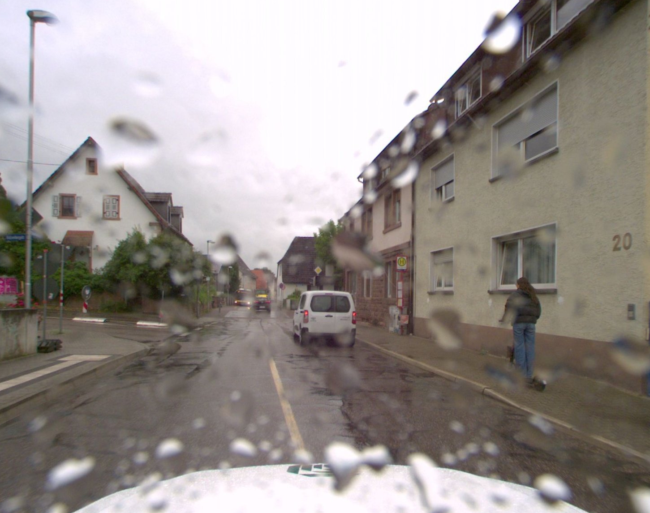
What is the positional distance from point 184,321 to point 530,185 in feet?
70.6

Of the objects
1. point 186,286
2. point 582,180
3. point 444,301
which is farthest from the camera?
point 186,286

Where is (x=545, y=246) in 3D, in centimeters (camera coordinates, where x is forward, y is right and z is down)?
(1018, 506, -17)

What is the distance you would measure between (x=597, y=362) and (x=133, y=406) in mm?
7832

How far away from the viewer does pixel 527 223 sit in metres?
10.0

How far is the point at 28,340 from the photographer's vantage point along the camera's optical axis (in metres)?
9.82

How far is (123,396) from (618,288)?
8390mm

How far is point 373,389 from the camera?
7101 mm

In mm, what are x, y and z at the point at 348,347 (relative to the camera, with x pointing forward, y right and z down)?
(13545, 725, 2882)

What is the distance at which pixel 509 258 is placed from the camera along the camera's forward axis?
458 inches

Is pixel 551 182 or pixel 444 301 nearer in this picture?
pixel 551 182

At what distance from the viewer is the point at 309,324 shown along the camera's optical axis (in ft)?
44.1

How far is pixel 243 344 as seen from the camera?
13.8 metres

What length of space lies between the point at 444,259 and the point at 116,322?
51.4 ft

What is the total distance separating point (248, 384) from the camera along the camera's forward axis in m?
7.37

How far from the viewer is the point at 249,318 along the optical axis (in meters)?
32.5

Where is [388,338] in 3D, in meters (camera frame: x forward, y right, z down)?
(15.58, 2.27, 2.99)

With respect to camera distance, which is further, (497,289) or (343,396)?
(343,396)

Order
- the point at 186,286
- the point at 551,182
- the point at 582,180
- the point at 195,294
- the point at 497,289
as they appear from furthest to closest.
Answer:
the point at 195,294
the point at 186,286
the point at 497,289
the point at 551,182
the point at 582,180

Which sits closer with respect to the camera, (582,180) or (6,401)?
(6,401)

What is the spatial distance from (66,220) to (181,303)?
30.9ft

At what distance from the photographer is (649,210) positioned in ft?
23.5

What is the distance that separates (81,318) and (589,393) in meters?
20.4
